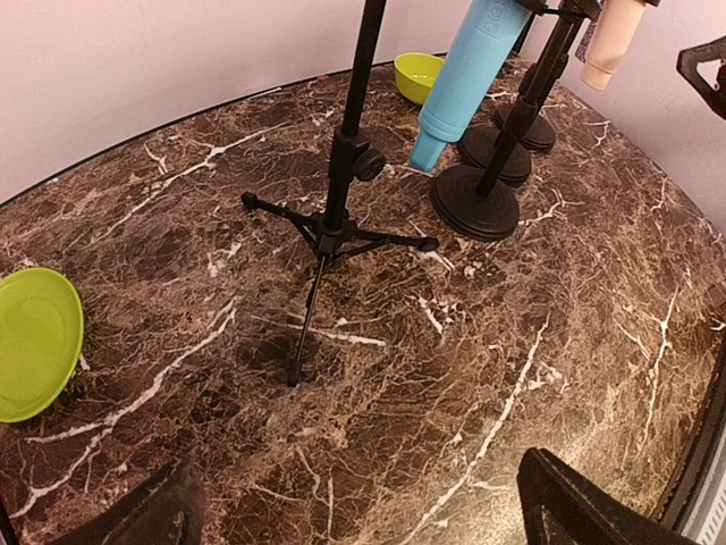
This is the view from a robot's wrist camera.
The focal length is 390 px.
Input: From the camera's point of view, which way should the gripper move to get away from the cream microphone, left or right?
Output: Left
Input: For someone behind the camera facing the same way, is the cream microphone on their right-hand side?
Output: Yes
